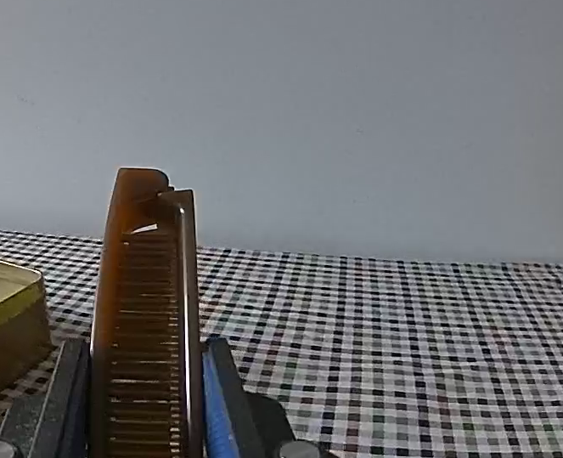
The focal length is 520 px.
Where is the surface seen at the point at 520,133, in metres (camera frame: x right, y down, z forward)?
(0.239, -0.087, 0.465)

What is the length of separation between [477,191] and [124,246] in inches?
16.97

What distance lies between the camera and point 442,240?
1.641 feet

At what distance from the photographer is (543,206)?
1.591ft

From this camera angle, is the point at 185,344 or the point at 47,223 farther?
the point at 47,223

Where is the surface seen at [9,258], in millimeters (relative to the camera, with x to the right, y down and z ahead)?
(-249, 29, 434)

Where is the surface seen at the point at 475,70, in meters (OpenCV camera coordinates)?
(0.188, -0.141, 0.450)

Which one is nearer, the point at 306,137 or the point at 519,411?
the point at 519,411

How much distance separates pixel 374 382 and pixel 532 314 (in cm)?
18.4

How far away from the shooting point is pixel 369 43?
0.448m

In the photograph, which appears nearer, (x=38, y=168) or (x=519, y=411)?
(x=519, y=411)

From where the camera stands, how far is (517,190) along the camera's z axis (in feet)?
1.581

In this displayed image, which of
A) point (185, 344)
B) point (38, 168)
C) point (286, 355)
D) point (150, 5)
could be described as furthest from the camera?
point (38, 168)

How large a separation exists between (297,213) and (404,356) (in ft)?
0.663

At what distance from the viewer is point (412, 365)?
1.066 ft

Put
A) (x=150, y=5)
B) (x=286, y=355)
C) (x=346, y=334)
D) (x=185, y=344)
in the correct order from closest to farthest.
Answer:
(x=185, y=344), (x=286, y=355), (x=346, y=334), (x=150, y=5)

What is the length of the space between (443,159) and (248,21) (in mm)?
220

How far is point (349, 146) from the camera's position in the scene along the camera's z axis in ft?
1.568

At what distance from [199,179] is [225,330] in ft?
0.614

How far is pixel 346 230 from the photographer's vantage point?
1.644 ft

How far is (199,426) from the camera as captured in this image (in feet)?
0.334

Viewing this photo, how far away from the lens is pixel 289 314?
381 mm

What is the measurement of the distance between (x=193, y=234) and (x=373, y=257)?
1.270 ft
